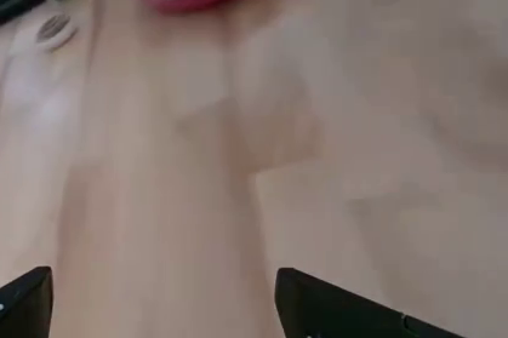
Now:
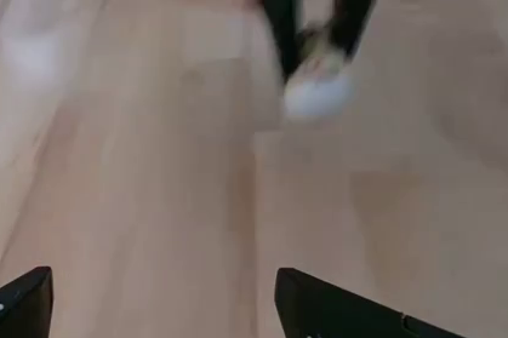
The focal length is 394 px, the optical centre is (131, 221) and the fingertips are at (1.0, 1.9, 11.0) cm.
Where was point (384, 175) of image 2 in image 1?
[385, 195]
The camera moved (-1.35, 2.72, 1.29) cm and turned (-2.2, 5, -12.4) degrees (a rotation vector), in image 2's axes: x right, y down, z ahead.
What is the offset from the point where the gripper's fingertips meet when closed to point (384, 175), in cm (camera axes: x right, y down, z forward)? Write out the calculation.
Same point in image 1: (385, 195)
Lens distortion: small
Without the rotation = (385, 195) rotated by (2.2, -5, 12.4) degrees = (340, 230)
Disparity in y = 230 - 175 = 55 px
Pixels from centre = 230 - 221 = 9 px
Depth = (focal length · move down - pixels from centre · move ahead) / disparity = (394 · 2.72 - 9 · 1.29) / 55 = (1071.68 - 11.61) / 55 = 1060.07 / 55 = 19.3 cm
Right of the camera = (x - centre x) · depth / focal length = (384 - 131) · 19.3 / 394 = 12.4 cm
Down from the camera = (y - centre y) · depth / focal length = (175 - 221) · 19.3 / 394 = -2.3 cm
Offset = (right, down, depth) - fingertips = (12.4, -2.3, 19.3) - (1.0, 1.9, 11.0) = (11.4, -4.2, 8.3) cm
Between the fingers? no
